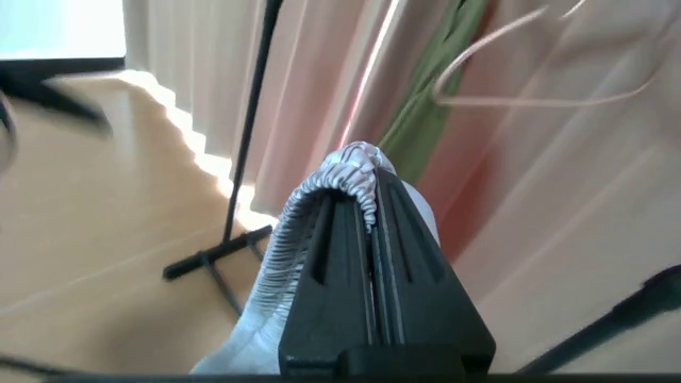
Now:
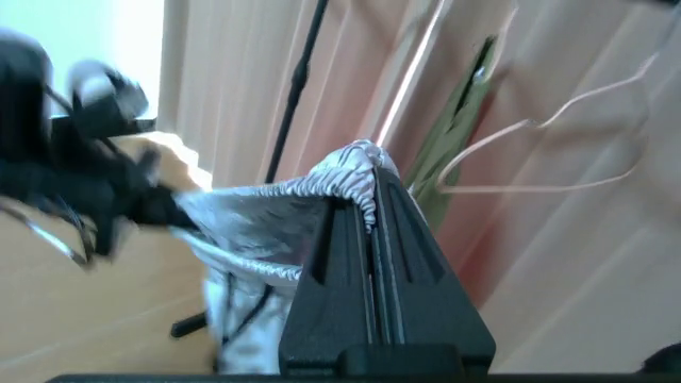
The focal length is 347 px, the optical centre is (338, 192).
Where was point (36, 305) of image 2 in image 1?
[22, 255]
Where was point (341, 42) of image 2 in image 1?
out of view
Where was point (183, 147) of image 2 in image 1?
[158, 86]
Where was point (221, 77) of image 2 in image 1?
out of view
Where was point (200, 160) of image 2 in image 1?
[177, 99]
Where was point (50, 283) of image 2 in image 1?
[33, 232]
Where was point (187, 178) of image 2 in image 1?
[166, 120]
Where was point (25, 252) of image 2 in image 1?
[1, 202]
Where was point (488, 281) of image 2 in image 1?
[484, 211]
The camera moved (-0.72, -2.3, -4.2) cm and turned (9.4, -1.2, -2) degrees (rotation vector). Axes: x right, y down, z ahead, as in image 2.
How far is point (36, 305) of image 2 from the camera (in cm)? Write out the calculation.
Match in image 1: (22, 255)
Lens distortion: small
With the camera's turn undone = (22, 255) rotated by (-9.4, 1.2, 2) degrees = (19, 303)
Parallax in x = 19 − 36 = -17 px
Pixels from centre = 19 − 338 = -319 px
Depth = (focal length × move right − pixels from centre × move ahead) ÷ parallax = (347 × (-0.72) − (-319) × (-4.2)) ÷ (-17) = (-249.84 − 1339.8) ÷ (-17) = -1589.64 ÷ (-17) = 93.5 cm
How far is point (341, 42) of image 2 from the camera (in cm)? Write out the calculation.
Match in image 1: out of view, so can't triangulate
Estimated depth ≈ 72.5 cm
